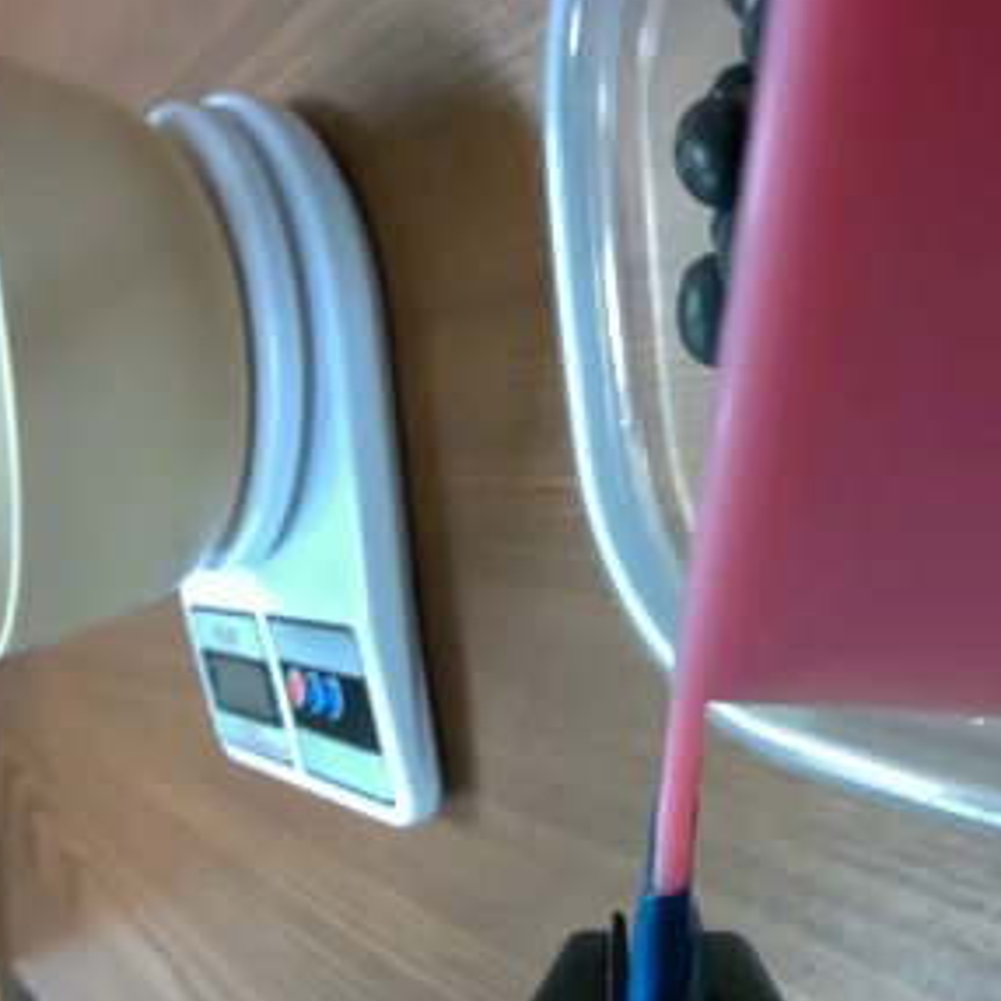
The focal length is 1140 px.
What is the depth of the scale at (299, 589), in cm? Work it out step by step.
Physical span ≈ 21.2 cm
Edges: (235, 97), (323, 795)
Span in pixels = √((323 − 235)² + (795 − 97)²) = 704 px
Distance from the camera = focal length × physical span / span in pixels = 1140 × 21.2 / 704 = 34.3 cm
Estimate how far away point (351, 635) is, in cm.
32.0
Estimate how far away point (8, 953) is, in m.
1.020
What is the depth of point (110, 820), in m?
0.663
